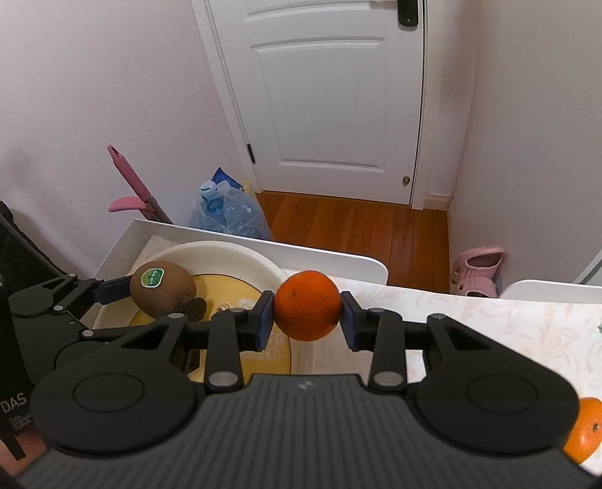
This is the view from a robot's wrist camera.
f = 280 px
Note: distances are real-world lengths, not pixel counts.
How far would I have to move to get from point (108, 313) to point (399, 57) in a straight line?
989 mm.
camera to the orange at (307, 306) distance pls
121 mm.
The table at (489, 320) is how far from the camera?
184 mm.
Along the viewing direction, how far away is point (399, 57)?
761 mm.
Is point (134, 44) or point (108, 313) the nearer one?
Point (108, 313).
